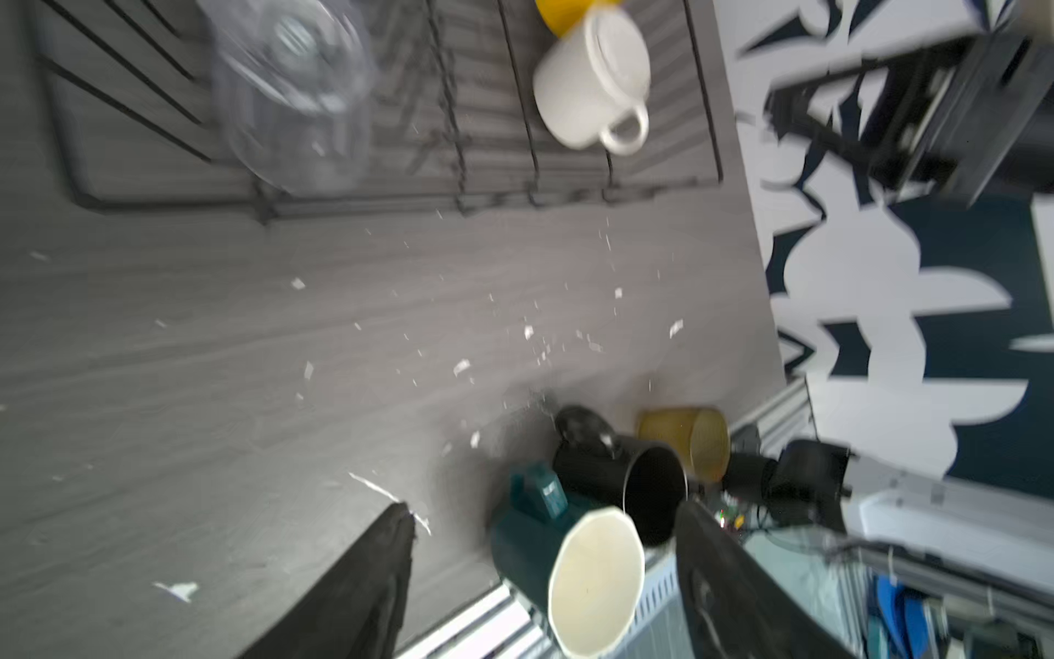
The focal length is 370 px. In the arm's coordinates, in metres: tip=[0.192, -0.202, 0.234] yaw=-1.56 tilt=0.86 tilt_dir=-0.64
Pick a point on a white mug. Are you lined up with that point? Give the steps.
White mug: at (594, 72)
Going straight down, the gripper lands at: (371, 437)
Gap right in the picture ≈ 0.133 m
Gap up in the picture ≈ 0.273 m
Picture right, in the arm's axes = (cos(yaw), sin(yaw)) = (cos(-1.56), sin(-1.56)) = (0.011, -1.000)
Picture up, in the arm's axes = (-sin(yaw), cos(yaw)) = (1.000, 0.011)
Move = gap right × picture right + gap up × picture up = 0.133 × (0.011, -1.000) + 0.273 × (1.000, 0.011) = (0.274, -0.130) m
Goal = tip + move = (0.192, -0.202) + (0.274, -0.130) = (0.466, -0.332) m
Length of the move = √(0.274² + (-0.130)²) = 0.303 m
Lined up (within 0.02 m)? 0.303 ≥ 0.02, so no
